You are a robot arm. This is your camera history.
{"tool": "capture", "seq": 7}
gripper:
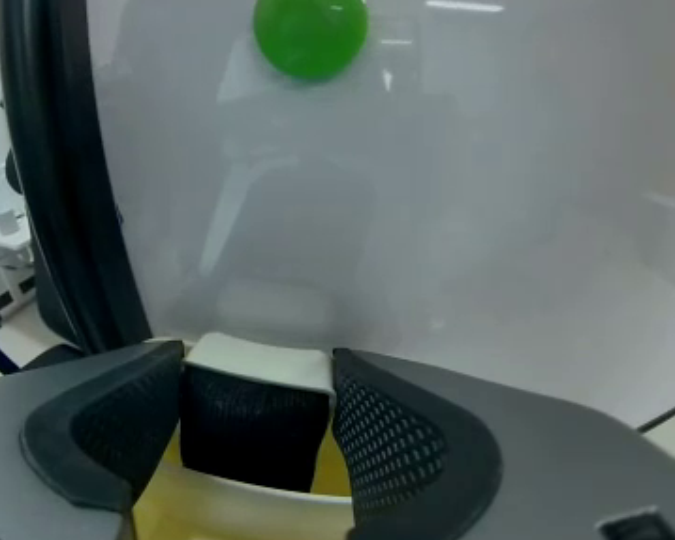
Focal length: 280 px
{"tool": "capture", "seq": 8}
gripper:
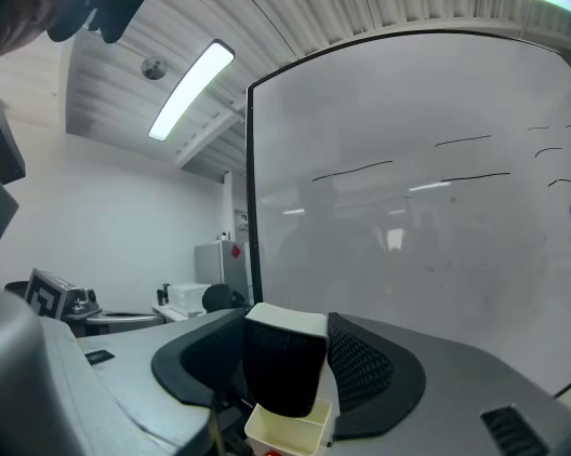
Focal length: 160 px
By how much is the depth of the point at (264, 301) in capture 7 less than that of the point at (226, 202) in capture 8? 292.2 cm.
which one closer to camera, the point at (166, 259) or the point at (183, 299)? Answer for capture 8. The point at (183, 299).
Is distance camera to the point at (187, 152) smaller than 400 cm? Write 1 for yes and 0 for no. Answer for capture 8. 1
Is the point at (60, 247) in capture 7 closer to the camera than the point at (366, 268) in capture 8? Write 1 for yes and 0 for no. 1
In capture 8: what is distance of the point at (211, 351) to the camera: ~6.4 cm.
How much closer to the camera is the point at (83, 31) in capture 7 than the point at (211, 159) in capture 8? 266.9 cm.
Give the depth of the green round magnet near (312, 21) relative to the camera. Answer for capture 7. ~5.2 cm.
